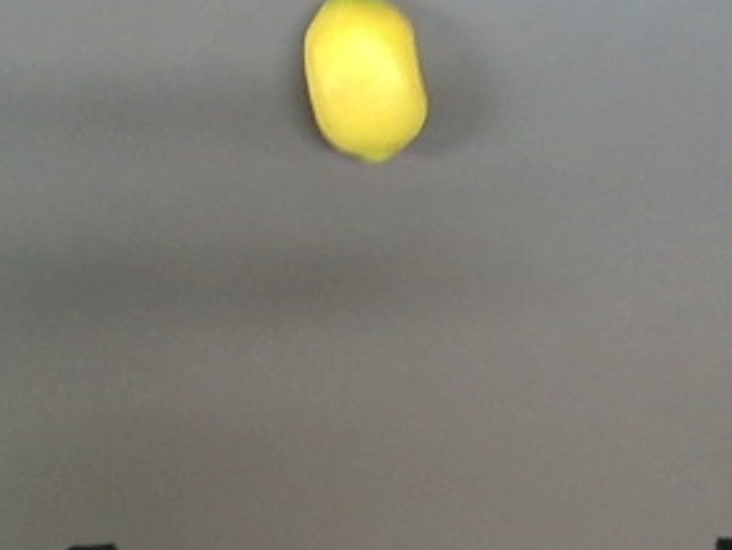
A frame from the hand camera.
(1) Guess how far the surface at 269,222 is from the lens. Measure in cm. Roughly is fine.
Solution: The surface at 269,222 sits about 58 cm away.
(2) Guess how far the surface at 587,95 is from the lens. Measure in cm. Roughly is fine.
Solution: The surface at 587,95 sits about 54 cm away.
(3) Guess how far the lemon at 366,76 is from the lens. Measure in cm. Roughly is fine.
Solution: The lemon at 366,76 sits about 50 cm away.
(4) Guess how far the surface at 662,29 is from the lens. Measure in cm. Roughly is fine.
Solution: The surface at 662,29 sits about 52 cm away.
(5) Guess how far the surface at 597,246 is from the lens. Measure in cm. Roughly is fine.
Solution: The surface at 597,246 sits about 56 cm away.
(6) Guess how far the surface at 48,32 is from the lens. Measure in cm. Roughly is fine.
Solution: The surface at 48,32 sits about 56 cm away.
